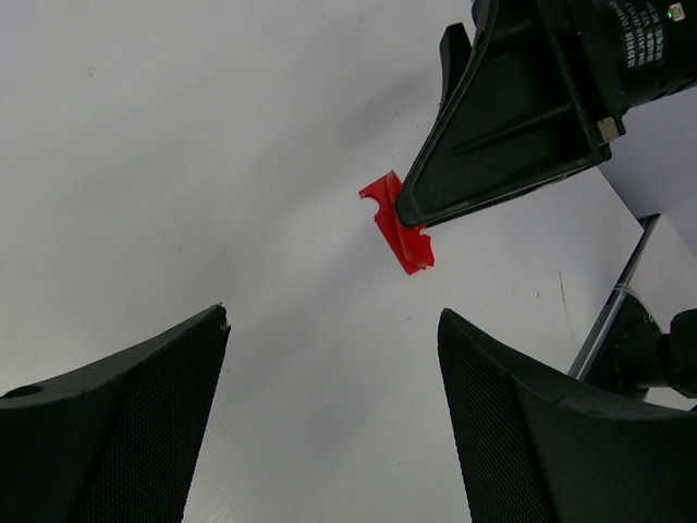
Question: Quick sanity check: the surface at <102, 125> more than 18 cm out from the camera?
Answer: Yep.

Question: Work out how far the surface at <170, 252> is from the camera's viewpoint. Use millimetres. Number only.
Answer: 353

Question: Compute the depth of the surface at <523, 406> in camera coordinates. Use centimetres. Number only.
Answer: 7.6

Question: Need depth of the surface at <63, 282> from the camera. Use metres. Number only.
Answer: 0.315

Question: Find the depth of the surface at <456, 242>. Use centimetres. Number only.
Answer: 48.9

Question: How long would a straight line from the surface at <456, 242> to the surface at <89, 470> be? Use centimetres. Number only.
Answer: 45.5

